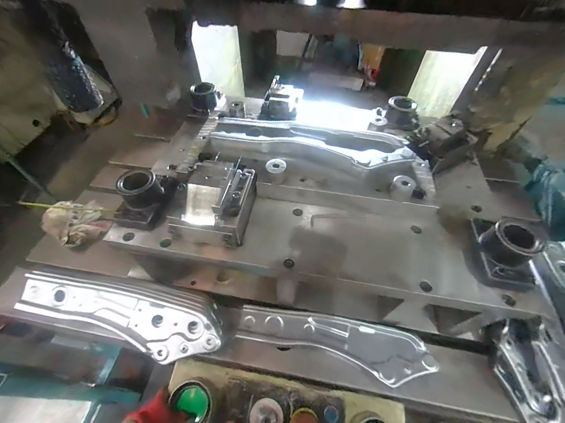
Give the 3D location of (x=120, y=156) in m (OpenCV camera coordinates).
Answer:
(-0.591, -0.200, 0.931)

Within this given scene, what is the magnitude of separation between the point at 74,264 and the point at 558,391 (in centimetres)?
117.1

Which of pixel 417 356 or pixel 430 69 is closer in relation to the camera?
pixel 417 356

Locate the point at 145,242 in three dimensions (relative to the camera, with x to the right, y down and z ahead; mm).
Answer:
(-263, 59, 491)

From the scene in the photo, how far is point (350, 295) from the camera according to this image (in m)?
0.598

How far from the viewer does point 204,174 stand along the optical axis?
46.9cm

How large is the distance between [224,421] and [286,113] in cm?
70.5

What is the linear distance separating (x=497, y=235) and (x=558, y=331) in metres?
0.379

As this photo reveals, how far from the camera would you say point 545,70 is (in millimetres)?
767

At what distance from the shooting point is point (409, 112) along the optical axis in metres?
0.673

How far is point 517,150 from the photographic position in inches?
52.33

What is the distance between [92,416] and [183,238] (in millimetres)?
830

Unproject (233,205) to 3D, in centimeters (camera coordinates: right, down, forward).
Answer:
(-8.7, -1.1, 45.7)

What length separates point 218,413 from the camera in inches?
20.90

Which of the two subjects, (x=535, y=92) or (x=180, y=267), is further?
(x=535, y=92)

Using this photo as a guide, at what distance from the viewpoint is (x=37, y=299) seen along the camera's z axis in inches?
21.43

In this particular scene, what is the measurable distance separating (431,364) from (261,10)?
1.837m

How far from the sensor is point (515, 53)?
2.594ft

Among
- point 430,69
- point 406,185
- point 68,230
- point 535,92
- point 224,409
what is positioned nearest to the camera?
point 406,185

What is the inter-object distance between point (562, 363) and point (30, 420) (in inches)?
59.09

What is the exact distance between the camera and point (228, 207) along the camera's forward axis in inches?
17.73

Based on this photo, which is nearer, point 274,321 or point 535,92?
point 274,321

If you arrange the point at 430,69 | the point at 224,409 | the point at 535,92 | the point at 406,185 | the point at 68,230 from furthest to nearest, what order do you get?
the point at 430,69 > the point at 535,92 > the point at 68,230 > the point at 224,409 > the point at 406,185
